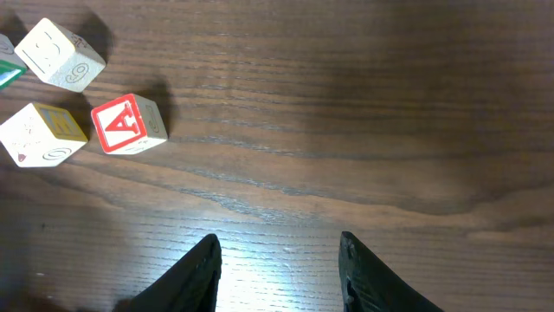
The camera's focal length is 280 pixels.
am i left of the red-edged block seen at <125, 118>
a. Yes
b. No
b
Which way, and how far, should the hand shift sideways to be centered on the green-edged block seen at <16, 69>?
a. right by 0.187 metres
b. left by 0.187 metres
b
From the fingertips, how far forward (along the gripper axis) is the green-edged block seen at <16, 69>?
a. 0.134 metres
b. 0.224 metres
a
